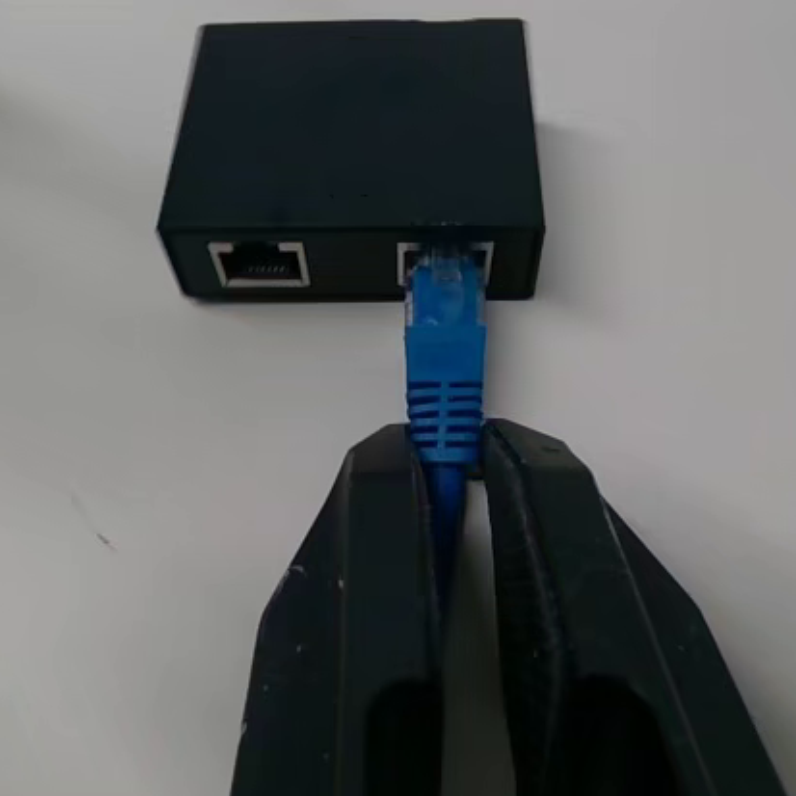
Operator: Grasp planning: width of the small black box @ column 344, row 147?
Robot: 55 mm.
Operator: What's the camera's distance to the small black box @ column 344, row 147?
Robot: 115 mm.
